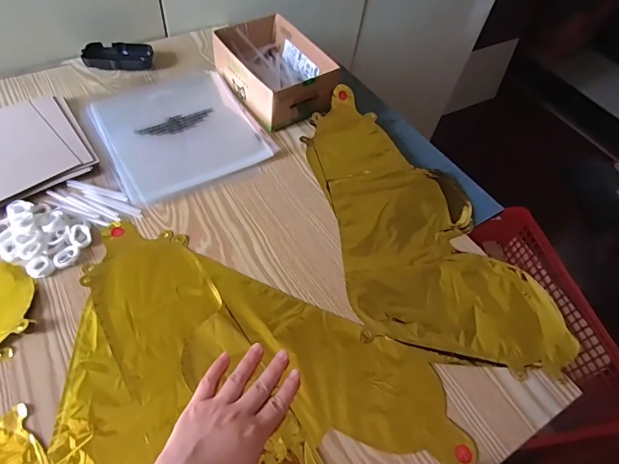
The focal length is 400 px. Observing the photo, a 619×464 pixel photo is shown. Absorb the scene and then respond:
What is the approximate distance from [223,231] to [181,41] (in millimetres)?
450

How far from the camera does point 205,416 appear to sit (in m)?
0.35

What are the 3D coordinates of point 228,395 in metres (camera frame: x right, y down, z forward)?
(-0.076, 0.152, 0.371)

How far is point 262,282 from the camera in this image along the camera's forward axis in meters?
0.46

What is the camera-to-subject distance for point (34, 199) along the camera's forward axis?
1.588ft

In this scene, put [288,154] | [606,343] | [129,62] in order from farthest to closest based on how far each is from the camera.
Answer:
[606,343] > [129,62] > [288,154]

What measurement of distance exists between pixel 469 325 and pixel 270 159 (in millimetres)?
332

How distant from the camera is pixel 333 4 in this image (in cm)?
89.5

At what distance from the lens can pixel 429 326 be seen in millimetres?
454

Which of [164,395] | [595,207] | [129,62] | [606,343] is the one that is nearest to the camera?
[164,395]

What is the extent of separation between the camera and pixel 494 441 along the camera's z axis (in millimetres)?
395

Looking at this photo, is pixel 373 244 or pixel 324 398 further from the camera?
pixel 373 244

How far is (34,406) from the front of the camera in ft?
1.19

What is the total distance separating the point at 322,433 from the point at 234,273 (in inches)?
7.54

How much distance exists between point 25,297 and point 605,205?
2041 millimetres

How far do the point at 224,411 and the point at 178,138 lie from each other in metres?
0.39

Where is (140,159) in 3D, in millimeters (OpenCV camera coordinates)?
(-235, -101, 544)

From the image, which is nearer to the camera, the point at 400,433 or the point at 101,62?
the point at 400,433

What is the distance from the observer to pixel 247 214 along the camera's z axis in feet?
1.70

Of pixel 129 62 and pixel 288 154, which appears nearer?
pixel 288 154

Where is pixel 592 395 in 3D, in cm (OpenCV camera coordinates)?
(51.9, 30.2, 78.4)

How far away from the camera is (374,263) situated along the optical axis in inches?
19.37

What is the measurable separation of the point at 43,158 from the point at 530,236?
94.6 cm
